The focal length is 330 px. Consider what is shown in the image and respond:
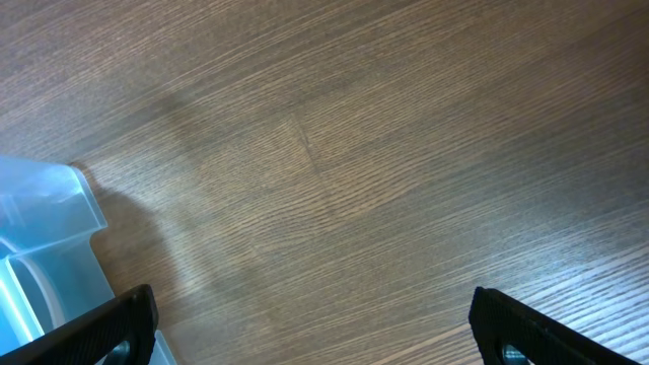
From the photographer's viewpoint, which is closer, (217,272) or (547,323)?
(547,323)

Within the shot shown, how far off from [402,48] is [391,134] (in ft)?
0.239

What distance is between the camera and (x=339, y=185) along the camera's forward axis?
279 mm

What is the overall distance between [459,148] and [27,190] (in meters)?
0.336

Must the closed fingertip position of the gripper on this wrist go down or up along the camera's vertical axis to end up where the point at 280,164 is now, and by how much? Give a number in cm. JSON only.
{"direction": "up", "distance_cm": 4.9}

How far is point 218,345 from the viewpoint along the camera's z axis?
0.941ft

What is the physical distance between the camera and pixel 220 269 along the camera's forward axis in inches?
11.26

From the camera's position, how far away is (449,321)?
10.80 inches

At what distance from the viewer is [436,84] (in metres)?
0.273

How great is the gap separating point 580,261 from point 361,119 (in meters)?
0.214

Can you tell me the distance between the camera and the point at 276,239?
0.283m

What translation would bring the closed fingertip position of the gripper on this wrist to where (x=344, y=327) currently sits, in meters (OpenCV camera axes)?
(0.020, 0.090, 0.185)

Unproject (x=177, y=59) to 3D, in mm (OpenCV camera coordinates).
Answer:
(-126, -107, 286)

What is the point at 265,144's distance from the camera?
0.282 metres

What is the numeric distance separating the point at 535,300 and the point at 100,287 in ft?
1.203

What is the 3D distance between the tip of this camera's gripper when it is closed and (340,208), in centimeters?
18.5

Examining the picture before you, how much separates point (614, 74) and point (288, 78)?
10.47 inches

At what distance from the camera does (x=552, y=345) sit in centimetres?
6.5

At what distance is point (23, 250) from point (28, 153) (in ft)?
0.400

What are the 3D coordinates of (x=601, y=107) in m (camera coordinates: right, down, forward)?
(0.228, -0.060, 0.265)

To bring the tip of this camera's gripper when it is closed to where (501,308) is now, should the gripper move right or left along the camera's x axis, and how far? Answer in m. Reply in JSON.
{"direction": "right", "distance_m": 0.045}

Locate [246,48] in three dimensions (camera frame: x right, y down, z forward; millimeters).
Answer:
(-64, -115, 283)

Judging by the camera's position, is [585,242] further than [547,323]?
Yes

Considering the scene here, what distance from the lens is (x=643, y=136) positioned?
263mm
